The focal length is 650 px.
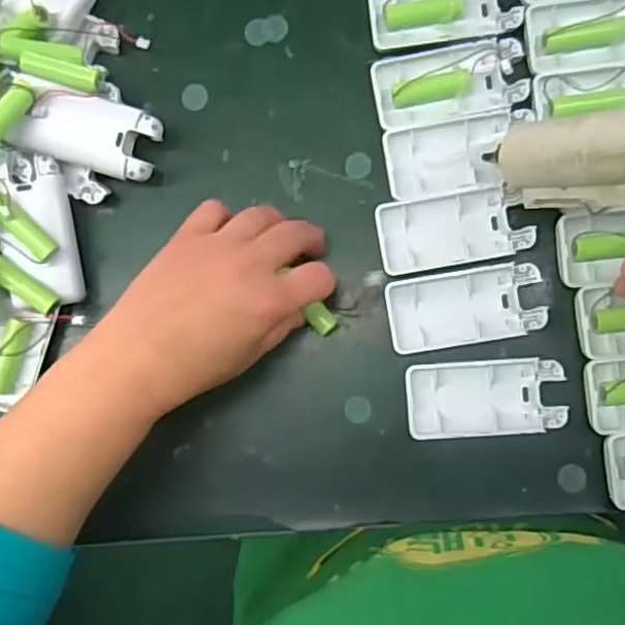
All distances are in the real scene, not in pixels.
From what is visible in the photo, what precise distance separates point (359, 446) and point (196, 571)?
0.92m

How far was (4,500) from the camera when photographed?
1.044ft

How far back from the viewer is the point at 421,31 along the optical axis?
16.86 inches

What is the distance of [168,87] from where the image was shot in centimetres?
44.5

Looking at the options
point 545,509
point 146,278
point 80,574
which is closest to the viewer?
point 146,278

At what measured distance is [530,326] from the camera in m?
0.41

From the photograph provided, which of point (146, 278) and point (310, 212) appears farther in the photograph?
point (310, 212)

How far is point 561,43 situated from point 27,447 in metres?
0.40

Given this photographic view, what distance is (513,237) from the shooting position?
41.6cm

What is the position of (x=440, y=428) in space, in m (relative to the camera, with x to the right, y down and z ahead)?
(0.079, 0.072, 0.406)

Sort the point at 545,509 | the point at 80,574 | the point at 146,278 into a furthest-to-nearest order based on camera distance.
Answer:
the point at 80,574, the point at 545,509, the point at 146,278

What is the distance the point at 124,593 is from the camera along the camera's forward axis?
3.841 ft

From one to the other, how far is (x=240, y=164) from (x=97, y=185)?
9.5 centimetres

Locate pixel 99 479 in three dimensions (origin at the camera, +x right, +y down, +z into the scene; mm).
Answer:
(-112, 88, 344)

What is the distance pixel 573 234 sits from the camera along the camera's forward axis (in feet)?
1.34

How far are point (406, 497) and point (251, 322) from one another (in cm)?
16.1

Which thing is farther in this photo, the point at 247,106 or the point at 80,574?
the point at 80,574

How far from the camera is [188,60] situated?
1.464 ft

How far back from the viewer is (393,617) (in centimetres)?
29.1

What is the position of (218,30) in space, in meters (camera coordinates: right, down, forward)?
(-0.063, -0.191, 0.447)

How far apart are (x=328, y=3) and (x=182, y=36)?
101 millimetres

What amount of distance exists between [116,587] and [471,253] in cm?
108.1
